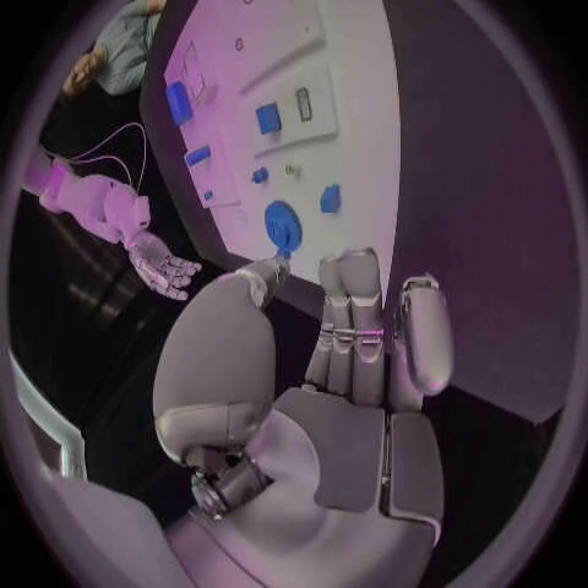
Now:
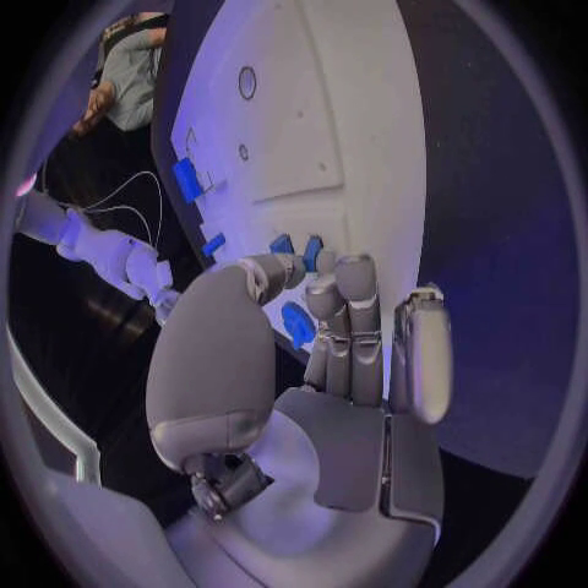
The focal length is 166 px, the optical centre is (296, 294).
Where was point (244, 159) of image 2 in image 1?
[239, 50]
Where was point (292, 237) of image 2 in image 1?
[278, 104]
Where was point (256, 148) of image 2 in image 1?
[252, 37]
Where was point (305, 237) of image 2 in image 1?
[291, 97]
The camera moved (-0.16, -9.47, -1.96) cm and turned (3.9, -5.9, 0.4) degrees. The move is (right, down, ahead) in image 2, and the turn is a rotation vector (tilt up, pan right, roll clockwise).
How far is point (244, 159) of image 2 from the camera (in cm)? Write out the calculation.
Match in image 1: (239, 50)
Lens distortion: too large to triangulate
Depth by eye ~ 13.2 cm
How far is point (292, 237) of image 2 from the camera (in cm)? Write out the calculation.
Match in image 1: (278, 104)
Lens distortion: too large to triangulate
Depth by eye ~ 15.0 cm
